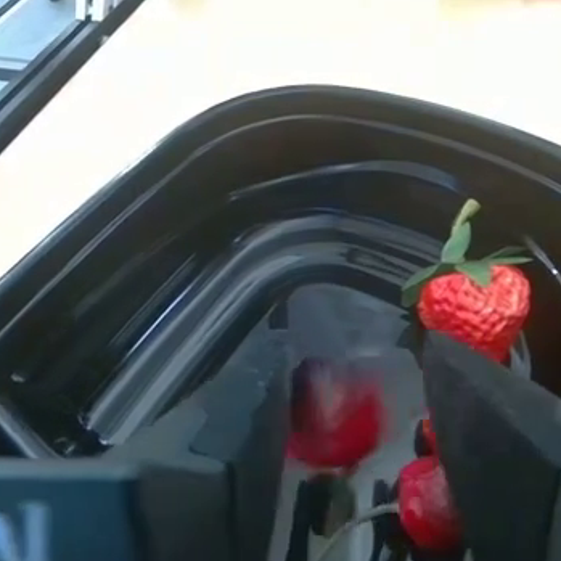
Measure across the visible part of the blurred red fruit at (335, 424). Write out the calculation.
Actual span ≈ 3.0 cm
Edges: (331, 470), (341, 369)
Apparent span = √((341 - 331)² + (470 - 369)²) = 101 px
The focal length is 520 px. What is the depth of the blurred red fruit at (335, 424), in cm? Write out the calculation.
Distance from the camera = focal length · actual span / apparent span = 520 · 3.0 / 101 = 15.4 cm
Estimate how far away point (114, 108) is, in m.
0.274
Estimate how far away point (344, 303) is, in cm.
17.7
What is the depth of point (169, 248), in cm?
17.0
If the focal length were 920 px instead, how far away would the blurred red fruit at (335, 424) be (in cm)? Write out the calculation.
Distance from the camera = focal length · actual span / apparent span = 920 · 3.0 / 101 = 27.3 cm
